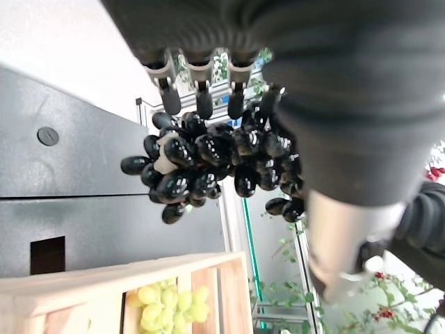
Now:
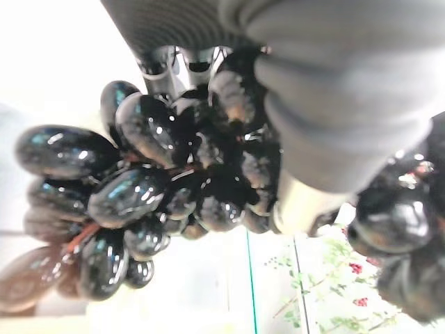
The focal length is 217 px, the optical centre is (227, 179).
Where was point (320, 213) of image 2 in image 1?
on the gripper
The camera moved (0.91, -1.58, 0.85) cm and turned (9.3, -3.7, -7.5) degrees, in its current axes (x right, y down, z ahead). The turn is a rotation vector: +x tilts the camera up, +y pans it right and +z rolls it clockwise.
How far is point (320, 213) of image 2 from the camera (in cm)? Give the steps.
In image 1: it moves with the camera, so can't triangulate
Depth ≈ 7.1 cm
